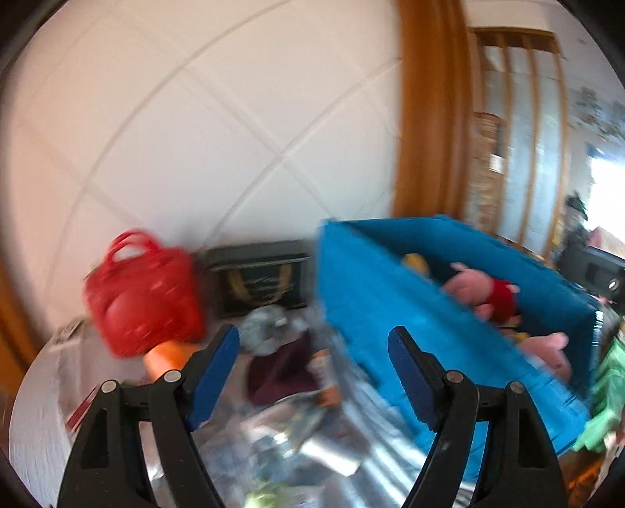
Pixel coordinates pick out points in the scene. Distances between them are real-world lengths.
Query: How far is the spot at (159, 232) located from the spot at (230, 282)? Tell me briefly.
Result: About 23.9 cm.
Query: How far into the scene is the spot at (159, 232), counting from the camera? Answer in a sentence.
Result: Its depth is about 53.3 cm.
Query: Report the depth difference of the spot at (483, 228) with respect to the spot at (324, 421). Answer in a sentence.
Result: I'd say 66.7 cm.
Query: I want the depth gap: how far behind the spot at (140, 95) is the spot at (402, 207)? Tell me briefly.
Result: About 43.2 cm.
Query: Please tell me the depth of the spot at (349, 58) as seen from the camera. Answer in a sentence.
Result: It's 56.2 cm away.
Query: dist the spot at (349, 58) to the spot at (402, 207)? Answer in a sentence.
Result: That's roughly 55.5 cm.
Query: what is distance of the spot at (230, 282) to the camera
Answer in a sentence.
Result: The depth is 55.8 cm.
